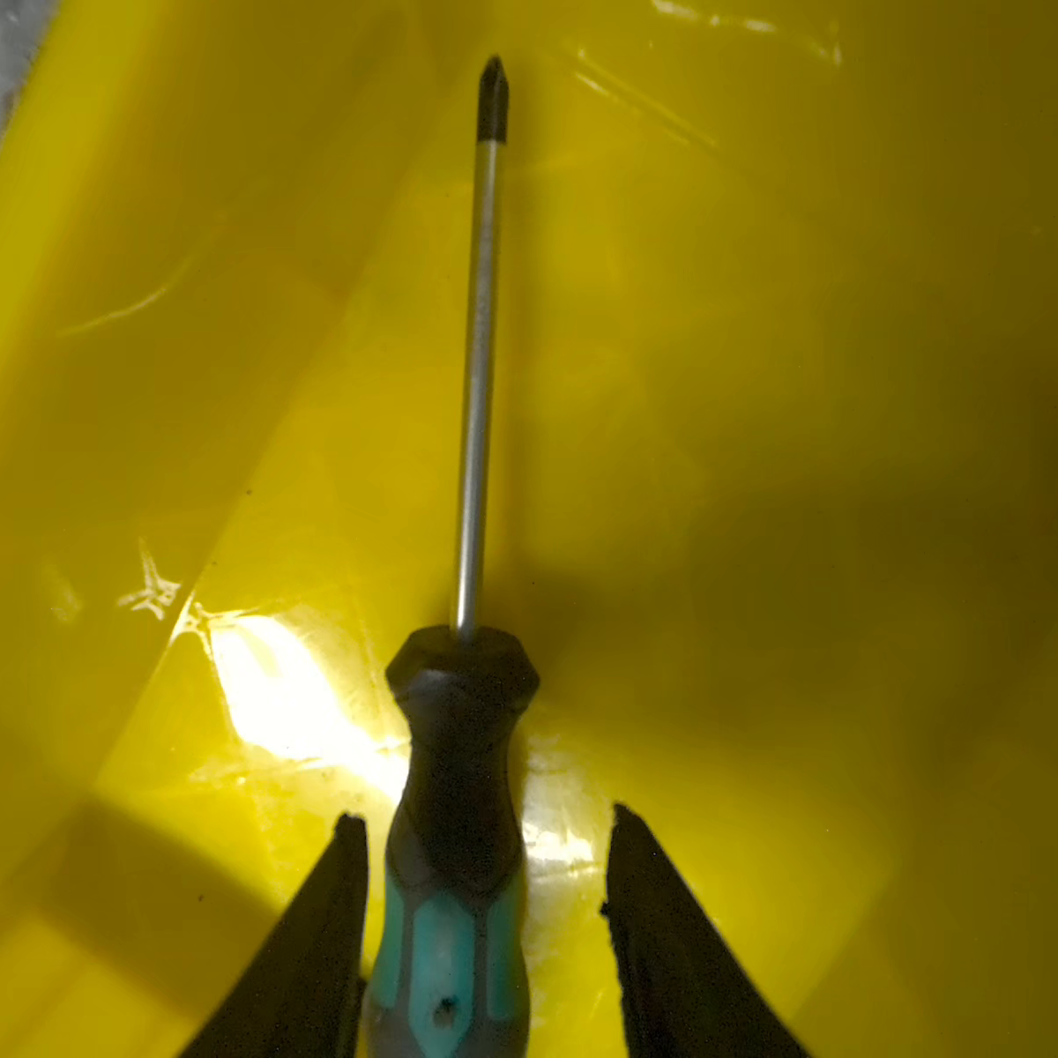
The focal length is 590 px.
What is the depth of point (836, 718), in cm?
12.6
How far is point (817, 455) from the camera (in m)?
0.122
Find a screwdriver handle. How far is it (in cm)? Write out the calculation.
Pixel: (447, 994)
Edges: (387, 841), (522, 844)
Span in pixels = √((522 − 387)² + (844 − 841)²) = 135 px
Real span ≈ 2.5 cm
Depth = focal length × real span / span in pixels = 590 × 2.5 / 135 = 10.9 cm
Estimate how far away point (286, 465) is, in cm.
12.9
